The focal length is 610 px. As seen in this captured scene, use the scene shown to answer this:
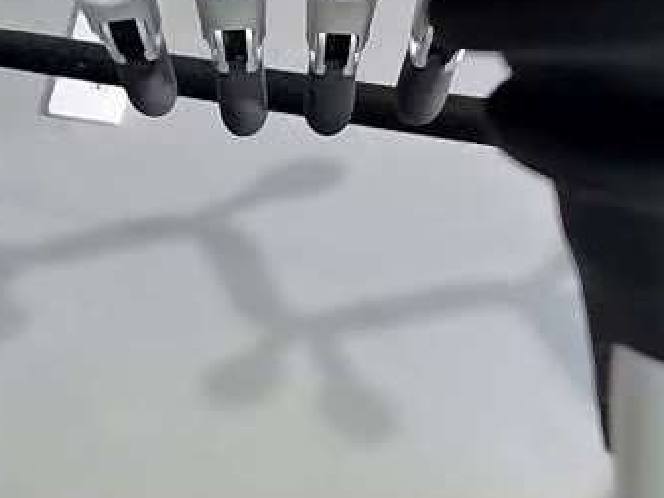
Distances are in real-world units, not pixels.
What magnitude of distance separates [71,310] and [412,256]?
0.327 metres

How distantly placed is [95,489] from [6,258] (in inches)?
9.35

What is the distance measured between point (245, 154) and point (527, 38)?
0.539 metres

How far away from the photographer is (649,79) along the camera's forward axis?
6.1cm

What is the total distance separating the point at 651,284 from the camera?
7.3 cm

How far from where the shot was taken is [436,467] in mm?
548

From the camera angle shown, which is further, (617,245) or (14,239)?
(14,239)

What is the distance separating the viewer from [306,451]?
553mm

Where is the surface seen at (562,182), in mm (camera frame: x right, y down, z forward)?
(26, -8, 72)

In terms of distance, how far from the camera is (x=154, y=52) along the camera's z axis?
15.1 cm

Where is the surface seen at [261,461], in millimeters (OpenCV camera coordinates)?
(-64, 187, 554)

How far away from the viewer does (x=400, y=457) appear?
1.802 feet

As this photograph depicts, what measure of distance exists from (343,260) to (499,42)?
50.3 cm

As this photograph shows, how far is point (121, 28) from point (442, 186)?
18.14 inches

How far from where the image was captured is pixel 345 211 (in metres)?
0.575

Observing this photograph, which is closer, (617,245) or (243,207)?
(617,245)

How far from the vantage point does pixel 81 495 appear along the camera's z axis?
1.833 feet

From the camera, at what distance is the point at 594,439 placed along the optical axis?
549 millimetres

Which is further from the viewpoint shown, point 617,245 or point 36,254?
point 36,254

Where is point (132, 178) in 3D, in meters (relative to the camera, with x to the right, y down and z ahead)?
(-0.198, -0.071, 0.592)

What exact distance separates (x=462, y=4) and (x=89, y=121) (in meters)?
0.604
